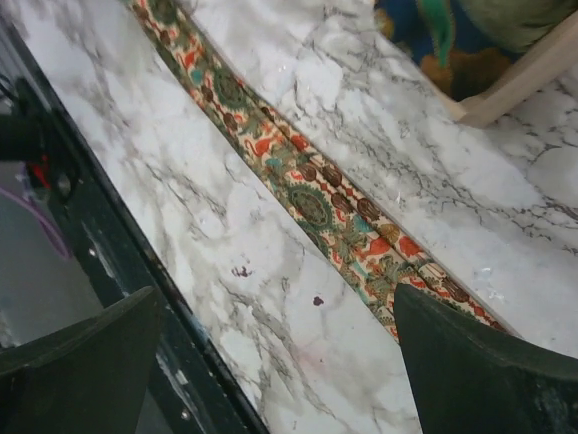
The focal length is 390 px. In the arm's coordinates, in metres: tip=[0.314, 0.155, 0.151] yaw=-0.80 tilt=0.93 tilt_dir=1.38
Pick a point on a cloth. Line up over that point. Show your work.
Cloth: pixel (375, 257)
Spot straight below the gripper: (408, 245)
Error right in the image ≈ -0.022 m
Error up in the image ≈ -0.010 m
Image right, in the arm's axes = (cos(yaw), sin(yaw)) = (cos(-0.80), sin(-0.80)) = (0.697, -0.717)
Image up, in the arm's axes = (-sin(yaw), cos(yaw)) = (0.717, 0.697)
Move = error right × image right + error up × image up = -0.022 × (0.697, -0.717) + (-0.010) × (0.717, 0.697) = (-0.023, 0.009) m
Target = tip + move = (0.314, 0.155) + (-0.023, 0.009) = (0.291, 0.164) m
Distance to move = √((-0.023)² + 0.009²) = 0.025 m
Lined up to begin with (within 0.02 m)? 0.025 ≥ 0.02, so no
